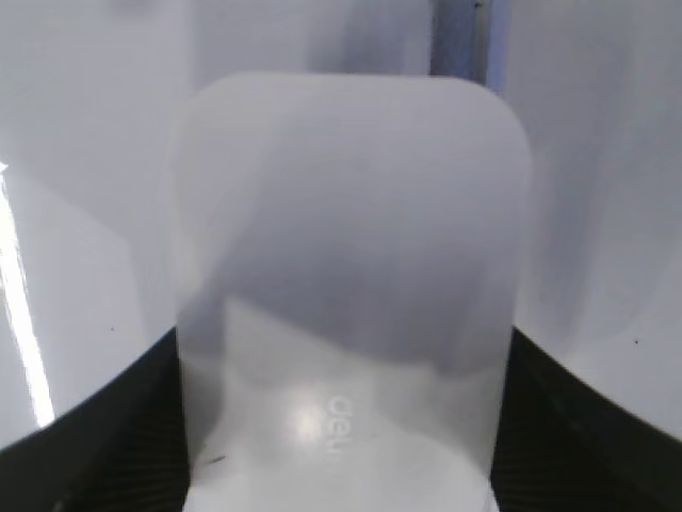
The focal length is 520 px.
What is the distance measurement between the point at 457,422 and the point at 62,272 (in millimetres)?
128

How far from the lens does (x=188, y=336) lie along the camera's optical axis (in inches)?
3.74

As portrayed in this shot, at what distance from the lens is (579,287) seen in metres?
0.167

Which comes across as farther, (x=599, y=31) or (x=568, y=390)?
(x=599, y=31)

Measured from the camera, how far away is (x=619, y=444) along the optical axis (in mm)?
71

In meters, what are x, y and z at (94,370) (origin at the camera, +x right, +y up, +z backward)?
(-0.082, -0.044, -0.174)

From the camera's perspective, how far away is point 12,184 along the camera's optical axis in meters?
0.153

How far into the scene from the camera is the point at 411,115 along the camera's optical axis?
85 millimetres

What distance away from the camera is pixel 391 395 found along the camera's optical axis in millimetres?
96

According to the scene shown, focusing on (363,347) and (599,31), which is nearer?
(363,347)

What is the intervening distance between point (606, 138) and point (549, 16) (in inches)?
1.51

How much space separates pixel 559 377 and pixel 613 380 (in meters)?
0.108

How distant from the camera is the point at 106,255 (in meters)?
0.160

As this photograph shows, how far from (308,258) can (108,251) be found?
0.314 ft

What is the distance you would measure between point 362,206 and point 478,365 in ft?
0.122

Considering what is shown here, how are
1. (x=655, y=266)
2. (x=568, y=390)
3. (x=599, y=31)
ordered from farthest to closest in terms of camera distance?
1. (x=655, y=266)
2. (x=599, y=31)
3. (x=568, y=390)

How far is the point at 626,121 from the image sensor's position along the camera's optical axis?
0.149m

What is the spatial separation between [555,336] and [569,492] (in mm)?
103

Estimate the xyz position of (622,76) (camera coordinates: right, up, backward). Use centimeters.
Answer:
(7.7, 4.4, -14.5)

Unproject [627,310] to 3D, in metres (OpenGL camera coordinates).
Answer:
(0.091, -0.024, -0.169)

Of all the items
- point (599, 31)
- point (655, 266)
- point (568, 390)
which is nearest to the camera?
point (568, 390)

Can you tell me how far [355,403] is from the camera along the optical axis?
97 mm

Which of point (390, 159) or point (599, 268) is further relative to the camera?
point (599, 268)
